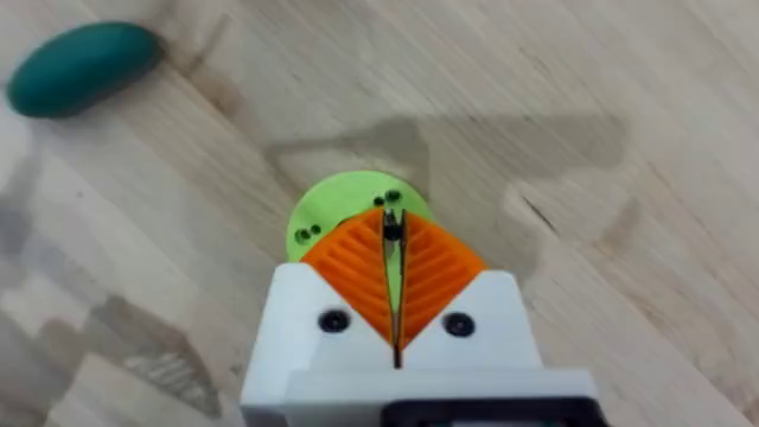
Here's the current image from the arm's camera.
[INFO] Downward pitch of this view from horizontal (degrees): 81°
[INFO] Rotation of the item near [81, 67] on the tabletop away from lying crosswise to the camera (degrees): 28°
